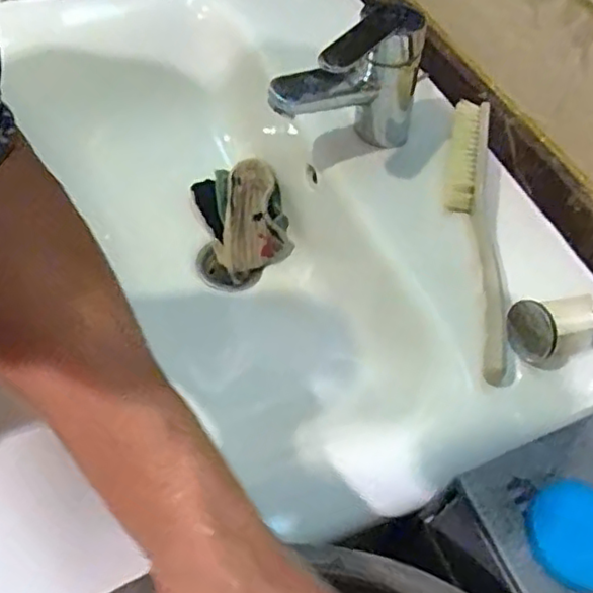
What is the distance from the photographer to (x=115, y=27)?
2.077ft

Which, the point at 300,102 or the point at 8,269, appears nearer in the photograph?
the point at 8,269

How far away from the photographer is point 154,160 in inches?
25.43

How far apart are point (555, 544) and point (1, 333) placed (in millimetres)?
278

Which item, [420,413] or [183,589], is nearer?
[183,589]

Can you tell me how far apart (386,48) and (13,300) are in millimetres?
312

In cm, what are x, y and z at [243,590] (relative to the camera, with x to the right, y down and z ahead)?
(-1.7, 9.1, 21.2)

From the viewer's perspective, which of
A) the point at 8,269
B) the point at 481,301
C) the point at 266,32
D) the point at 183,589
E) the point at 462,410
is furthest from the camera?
the point at 266,32

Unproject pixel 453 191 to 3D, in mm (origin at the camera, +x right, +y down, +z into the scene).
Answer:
(117, -78, 493)

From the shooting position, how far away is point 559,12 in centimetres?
55.4

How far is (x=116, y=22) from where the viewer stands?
63.1 cm

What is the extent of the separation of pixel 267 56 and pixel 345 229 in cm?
18.9

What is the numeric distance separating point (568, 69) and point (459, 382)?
0.32m

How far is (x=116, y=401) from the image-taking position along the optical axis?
248mm

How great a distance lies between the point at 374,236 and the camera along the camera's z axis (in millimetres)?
521

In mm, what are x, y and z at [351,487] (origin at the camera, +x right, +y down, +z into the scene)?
(31, 107, 382)

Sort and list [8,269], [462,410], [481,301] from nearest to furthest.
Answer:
[8,269]
[462,410]
[481,301]

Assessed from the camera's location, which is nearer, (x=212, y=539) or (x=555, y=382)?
(x=212, y=539)

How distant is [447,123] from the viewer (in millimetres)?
532

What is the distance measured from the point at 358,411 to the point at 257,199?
25.3 cm

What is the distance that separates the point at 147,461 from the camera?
9.40 inches

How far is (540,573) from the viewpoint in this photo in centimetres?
33.1

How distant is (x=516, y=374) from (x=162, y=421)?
0.28 meters
